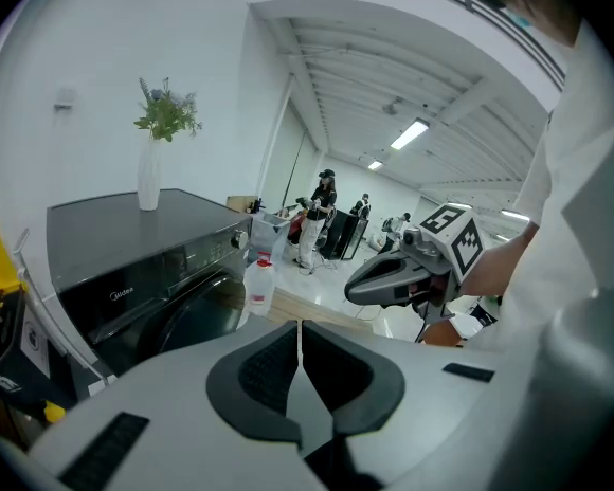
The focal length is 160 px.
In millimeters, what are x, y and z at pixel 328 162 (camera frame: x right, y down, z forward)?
(705, -2639, 4729)

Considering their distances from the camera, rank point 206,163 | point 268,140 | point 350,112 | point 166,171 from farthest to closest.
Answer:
point 350,112 > point 268,140 > point 206,163 > point 166,171

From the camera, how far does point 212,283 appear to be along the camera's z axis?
417 mm

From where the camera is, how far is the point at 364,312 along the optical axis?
206.2 centimetres

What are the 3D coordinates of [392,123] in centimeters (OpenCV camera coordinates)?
(148.8, -210.0, 219.1)

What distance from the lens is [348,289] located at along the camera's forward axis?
7.93 inches

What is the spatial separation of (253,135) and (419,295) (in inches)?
76.38

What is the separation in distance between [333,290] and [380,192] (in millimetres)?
3666

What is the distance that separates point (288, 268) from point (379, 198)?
145.94 inches

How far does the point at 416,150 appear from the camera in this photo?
2.694m

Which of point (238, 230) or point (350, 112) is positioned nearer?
point (238, 230)

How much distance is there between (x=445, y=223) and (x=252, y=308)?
1310 millimetres

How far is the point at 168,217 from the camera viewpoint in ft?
1.191

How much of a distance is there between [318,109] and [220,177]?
8.874 feet

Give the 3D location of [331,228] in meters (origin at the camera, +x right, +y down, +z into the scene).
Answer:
(0.531, -0.373, 3.375)

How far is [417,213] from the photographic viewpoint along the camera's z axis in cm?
448.5

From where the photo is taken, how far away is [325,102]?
7.607 ft

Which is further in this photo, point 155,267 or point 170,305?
point 170,305

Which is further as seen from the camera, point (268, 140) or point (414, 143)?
point (414, 143)

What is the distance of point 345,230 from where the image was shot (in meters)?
3.373

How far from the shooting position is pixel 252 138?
4.864ft

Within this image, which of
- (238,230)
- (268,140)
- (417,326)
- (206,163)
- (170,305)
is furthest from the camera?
(417,326)

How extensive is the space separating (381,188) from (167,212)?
17.023ft
